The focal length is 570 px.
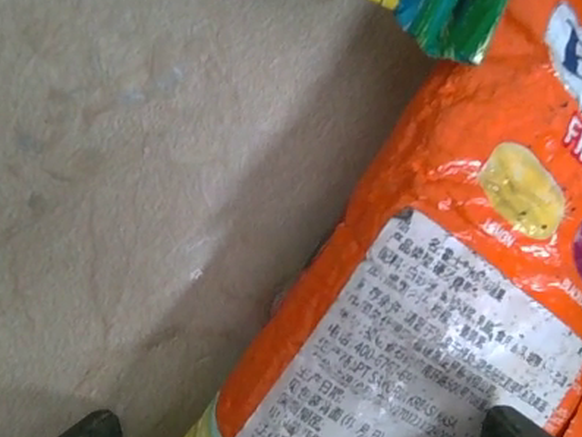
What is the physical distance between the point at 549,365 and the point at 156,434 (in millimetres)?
69

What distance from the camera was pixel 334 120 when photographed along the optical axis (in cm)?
9.9

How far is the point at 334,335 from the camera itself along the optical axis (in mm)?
83

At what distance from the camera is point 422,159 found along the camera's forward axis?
0.083m

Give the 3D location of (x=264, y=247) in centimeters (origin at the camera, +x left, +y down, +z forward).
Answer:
(0.5, 0.5, 9.9)

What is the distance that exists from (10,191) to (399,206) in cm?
5.5

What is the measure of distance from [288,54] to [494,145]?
0.115ft

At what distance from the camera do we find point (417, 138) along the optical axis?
0.086 metres

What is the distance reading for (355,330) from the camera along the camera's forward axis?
83 mm

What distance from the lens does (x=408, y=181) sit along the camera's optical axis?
83 mm

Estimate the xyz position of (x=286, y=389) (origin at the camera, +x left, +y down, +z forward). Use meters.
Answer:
(0.001, 0.025, 0.082)

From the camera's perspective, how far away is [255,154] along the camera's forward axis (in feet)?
0.308

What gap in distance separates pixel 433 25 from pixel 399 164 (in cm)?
2.0

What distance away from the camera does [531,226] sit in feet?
0.291

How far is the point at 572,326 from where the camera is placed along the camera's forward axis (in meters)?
0.096

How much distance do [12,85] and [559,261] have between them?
8.6 cm

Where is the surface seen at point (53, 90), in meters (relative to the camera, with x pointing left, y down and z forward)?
(0.032, -0.017, 0.078)
